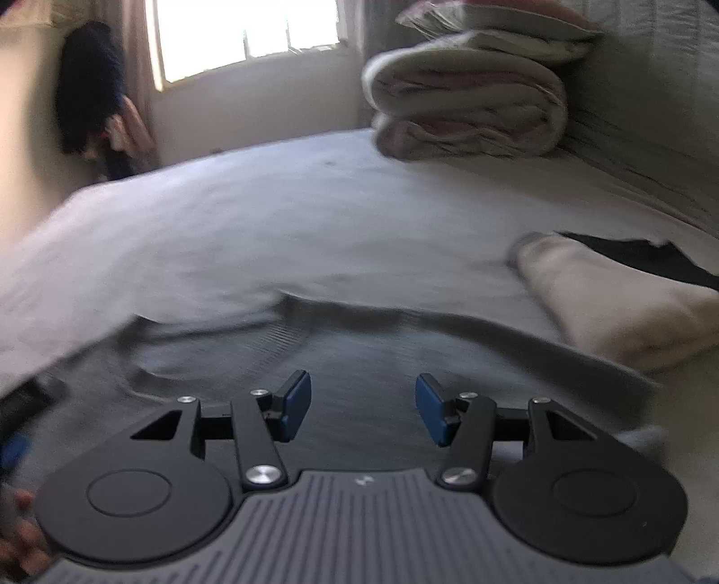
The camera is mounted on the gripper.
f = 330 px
**Question:** Distance from camera to point (241, 310): does it exceed 20 inches? (Y/N)
**Answer:** N

**Question:** point (395, 179) vs point (104, 123), which is further away
**Answer:** point (104, 123)

**Question:** Please report the distance between the lens and point (218, 139). No need to be exact.
**Answer:** about 75 inches

**Question:** Checking: how far is point (450, 370) from my camera right now? No need to be exact.
**Answer:** about 8 inches

